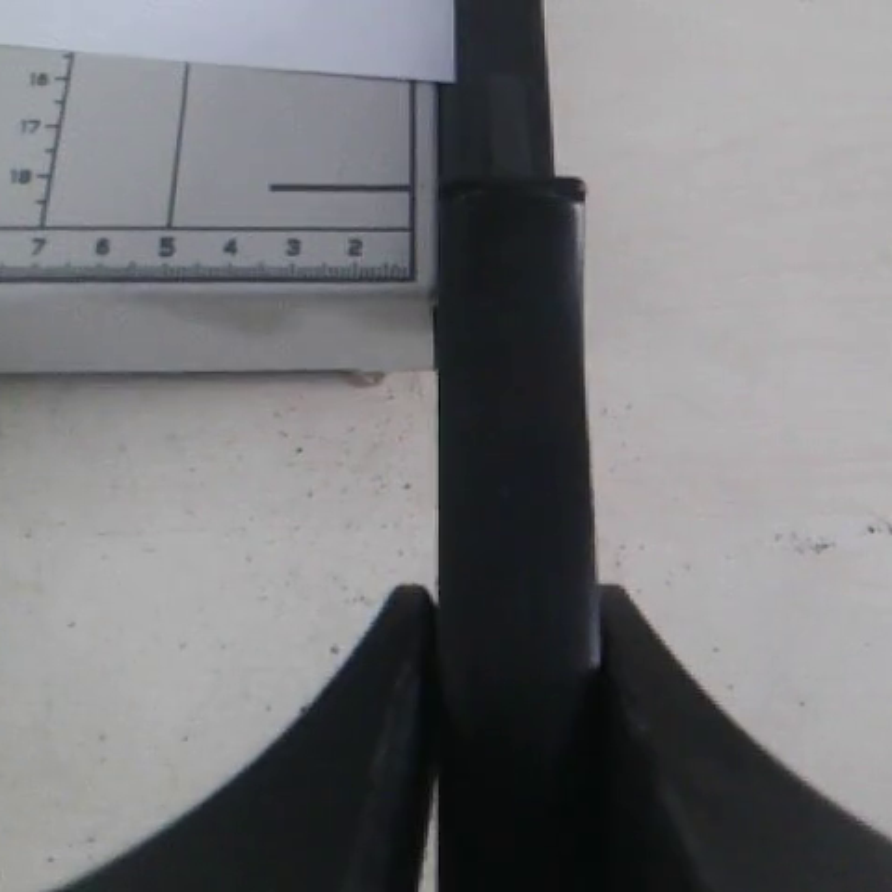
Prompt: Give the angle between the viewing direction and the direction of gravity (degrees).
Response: About 19 deg

